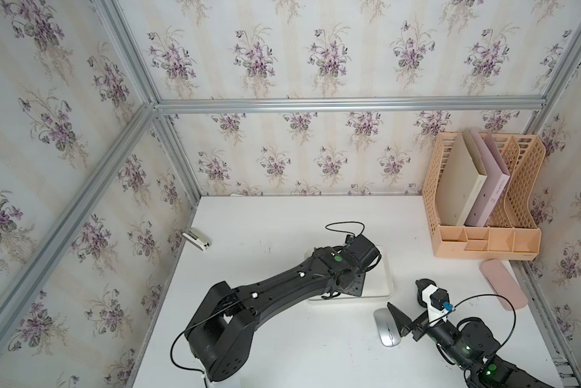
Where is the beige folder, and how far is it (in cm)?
(460, 180), 101.8 cm
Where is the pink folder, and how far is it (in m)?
(496, 181), 0.882 m
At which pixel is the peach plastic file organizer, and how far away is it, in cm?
(511, 231), 101.5 cm
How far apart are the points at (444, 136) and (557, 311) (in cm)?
65.1
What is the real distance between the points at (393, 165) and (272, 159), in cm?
45.2
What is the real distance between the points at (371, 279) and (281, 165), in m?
0.54
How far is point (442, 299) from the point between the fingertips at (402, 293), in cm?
14.4
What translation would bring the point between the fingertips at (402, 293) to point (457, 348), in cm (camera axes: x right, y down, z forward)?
8.4, 8.2, -13.2
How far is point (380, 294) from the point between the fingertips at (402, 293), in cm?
19.6
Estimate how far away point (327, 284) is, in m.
0.58
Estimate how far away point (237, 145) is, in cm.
111.3
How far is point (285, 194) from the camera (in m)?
1.26
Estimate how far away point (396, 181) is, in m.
1.23
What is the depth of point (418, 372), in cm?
82.0
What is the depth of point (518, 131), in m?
1.06
